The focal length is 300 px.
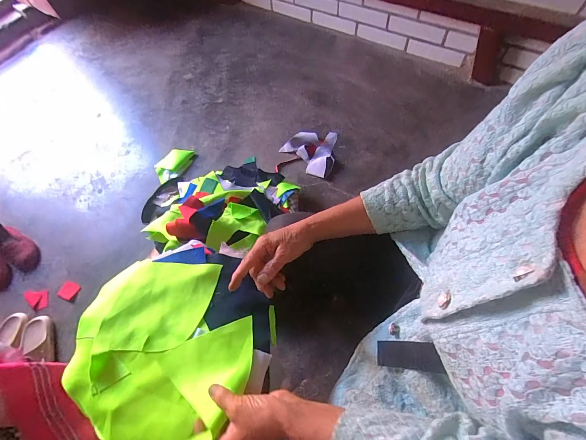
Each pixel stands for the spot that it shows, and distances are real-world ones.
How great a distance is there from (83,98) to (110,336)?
1534 millimetres

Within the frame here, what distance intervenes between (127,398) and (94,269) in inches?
31.08

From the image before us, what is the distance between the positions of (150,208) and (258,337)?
85.0 centimetres

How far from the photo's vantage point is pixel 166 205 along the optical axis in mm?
1088

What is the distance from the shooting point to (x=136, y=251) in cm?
110.8

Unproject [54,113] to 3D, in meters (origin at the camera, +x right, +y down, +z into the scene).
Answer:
(-1.255, -0.563, 1.569)

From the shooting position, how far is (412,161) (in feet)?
3.731

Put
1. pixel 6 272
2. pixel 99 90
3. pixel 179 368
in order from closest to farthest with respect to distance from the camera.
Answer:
pixel 179 368
pixel 6 272
pixel 99 90

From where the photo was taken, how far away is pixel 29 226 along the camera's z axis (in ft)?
3.721

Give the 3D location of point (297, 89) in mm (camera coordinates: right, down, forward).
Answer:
(19, -621, 1413)

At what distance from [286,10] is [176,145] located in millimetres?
1220

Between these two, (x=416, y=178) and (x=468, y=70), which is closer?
(x=416, y=178)

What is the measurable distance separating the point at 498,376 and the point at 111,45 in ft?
7.517

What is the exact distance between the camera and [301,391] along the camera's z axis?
796 mm

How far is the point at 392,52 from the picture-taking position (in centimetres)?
141.3

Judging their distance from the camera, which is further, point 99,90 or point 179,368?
point 99,90

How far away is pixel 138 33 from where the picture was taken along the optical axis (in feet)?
6.098

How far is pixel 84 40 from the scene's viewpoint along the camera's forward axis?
177.6 cm

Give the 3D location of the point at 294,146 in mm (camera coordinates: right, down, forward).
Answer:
(5, -291, 1176)

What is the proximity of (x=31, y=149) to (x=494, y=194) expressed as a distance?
1717mm

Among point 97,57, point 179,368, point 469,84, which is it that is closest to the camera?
point 179,368

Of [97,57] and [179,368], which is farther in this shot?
[97,57]

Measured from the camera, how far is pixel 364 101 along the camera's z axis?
4.292 ft
